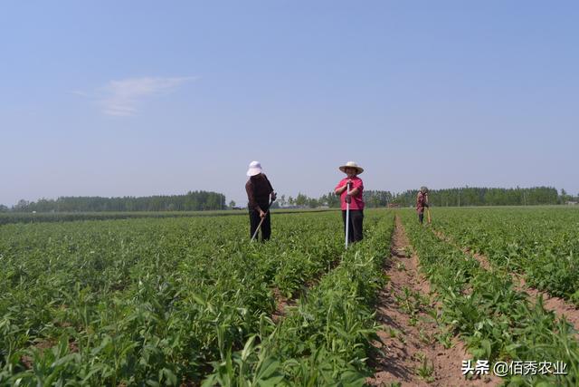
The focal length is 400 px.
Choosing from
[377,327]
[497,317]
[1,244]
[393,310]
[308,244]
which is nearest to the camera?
[377,327]

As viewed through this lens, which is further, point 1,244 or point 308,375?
point 1,244

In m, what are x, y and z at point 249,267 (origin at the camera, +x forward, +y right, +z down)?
(5.42, -0.54, 1.00)

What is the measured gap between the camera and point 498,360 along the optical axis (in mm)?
3205

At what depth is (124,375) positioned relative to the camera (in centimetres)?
232

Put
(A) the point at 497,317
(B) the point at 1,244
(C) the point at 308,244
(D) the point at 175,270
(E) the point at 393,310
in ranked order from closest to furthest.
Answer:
(A) the point at 497,317 < (E) the point at 393,310 < (D) the point at 175,270 < (C) the point at 308,244 < (B) the point at 1,244

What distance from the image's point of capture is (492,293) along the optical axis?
406cm

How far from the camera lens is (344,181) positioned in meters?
8.59

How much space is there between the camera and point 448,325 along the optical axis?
13.7 feet

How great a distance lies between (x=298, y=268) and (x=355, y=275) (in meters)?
1.19

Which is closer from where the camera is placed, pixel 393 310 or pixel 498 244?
pixel 393 310

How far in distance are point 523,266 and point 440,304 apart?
2.45m

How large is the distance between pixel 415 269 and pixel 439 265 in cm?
201

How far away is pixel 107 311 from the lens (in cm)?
296

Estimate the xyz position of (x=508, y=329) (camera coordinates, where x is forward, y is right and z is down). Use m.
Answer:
(3.29, 1.79, 1.11)

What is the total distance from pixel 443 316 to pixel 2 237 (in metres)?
14.0

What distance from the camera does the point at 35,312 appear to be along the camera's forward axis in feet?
12.8

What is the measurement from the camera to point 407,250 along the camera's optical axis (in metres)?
10.6

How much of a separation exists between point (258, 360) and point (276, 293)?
2.93m

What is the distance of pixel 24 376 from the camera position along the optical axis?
2.08 meters

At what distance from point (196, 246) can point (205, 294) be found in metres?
6.22

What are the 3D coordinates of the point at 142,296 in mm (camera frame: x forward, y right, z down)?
(3688, -1345, 944)
